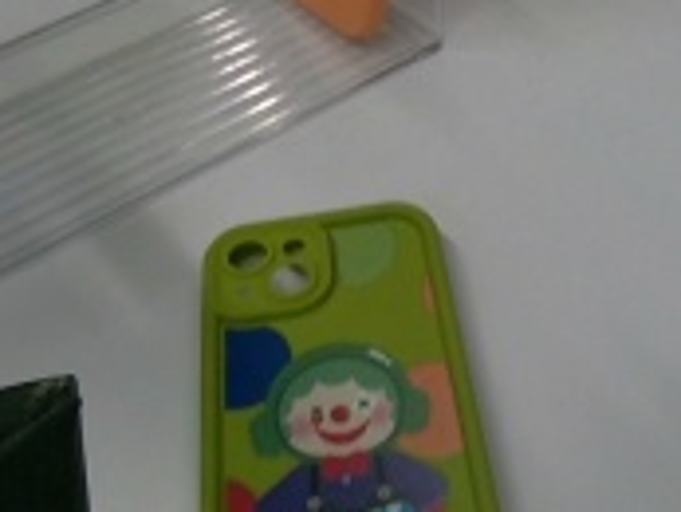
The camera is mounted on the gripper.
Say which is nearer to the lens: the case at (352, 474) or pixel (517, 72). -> Looks like the case at (352, 474).
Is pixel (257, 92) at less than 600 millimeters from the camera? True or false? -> True.
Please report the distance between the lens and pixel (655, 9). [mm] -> Close to 361 millimeters.
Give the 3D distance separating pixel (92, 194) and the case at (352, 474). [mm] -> About 162 millimeters.
